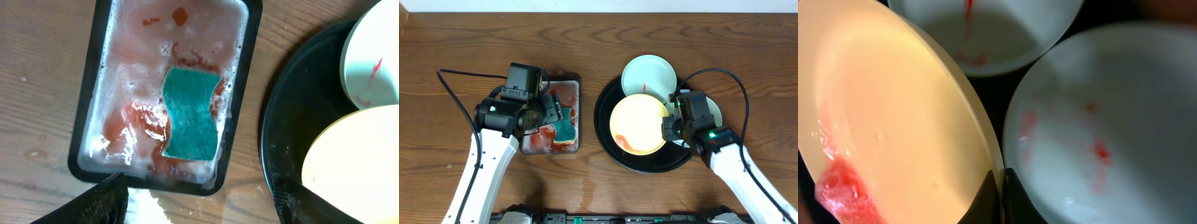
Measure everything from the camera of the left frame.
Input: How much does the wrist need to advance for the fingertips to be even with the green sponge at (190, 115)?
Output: 17.2 centimetres
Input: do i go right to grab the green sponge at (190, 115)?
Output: no
